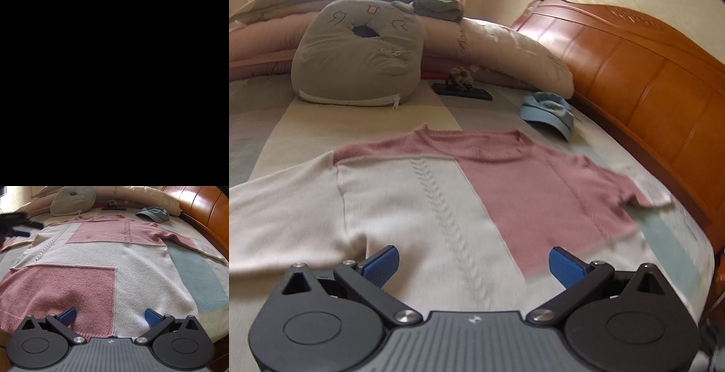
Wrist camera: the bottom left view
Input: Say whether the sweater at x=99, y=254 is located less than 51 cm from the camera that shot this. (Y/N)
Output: Y
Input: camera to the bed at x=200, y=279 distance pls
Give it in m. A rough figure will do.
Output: Depth: 0.19 m.
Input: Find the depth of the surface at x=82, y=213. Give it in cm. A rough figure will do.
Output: Estimated at 52 cm.
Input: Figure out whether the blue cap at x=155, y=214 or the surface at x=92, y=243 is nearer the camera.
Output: I'd say the surface at x=92, y=243.
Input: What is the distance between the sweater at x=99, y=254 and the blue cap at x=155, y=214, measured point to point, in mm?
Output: Around 478 mm.
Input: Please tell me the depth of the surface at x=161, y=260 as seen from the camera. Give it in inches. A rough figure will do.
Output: It's about 9 in away.
